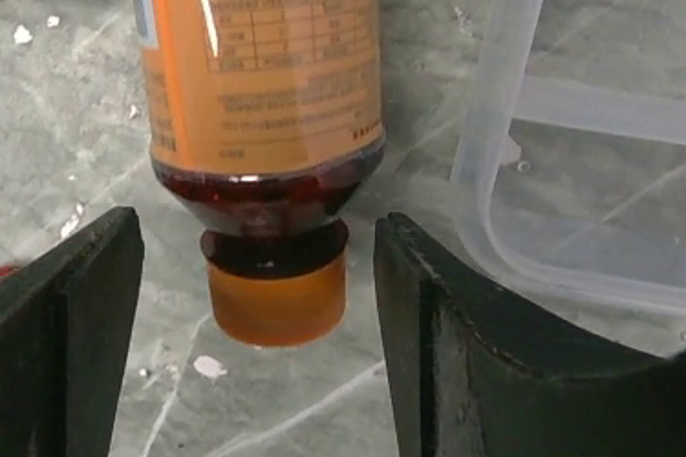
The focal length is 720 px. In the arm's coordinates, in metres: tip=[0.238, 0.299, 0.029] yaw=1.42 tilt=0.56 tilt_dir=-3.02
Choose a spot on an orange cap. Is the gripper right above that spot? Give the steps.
Orange cap: pixel (297, 309)
Going straight down, the gripper lands at: (269, 220)
Error right in the image ≈ 0.009 m
Error up in the image ≈ -0.012 m
Image right, in the arm's axes = (cos(yaw), sin(yaw)) = (cos(1.42), sin(1.42)) = (0.150, 0.989)
Image up, in the arm's axes = (-sin(yaw), cos(yaw)) = (-0.989, 0.150)
Move = error right × image right + error up × image up = 0.009 × (0.150, 0.989) + (-0.012) × (-0.989, 0.150) = (0.013, 0.007) m
Target = tip + move = (0.238, 0.299) + (0.013, 0.007) = (0.251, 0.306) m
Distance to move = √(0.013² + 0.007²) = 0.015 m
Lined up (within 0.02 m)? 0.015 < 0.02, so yes
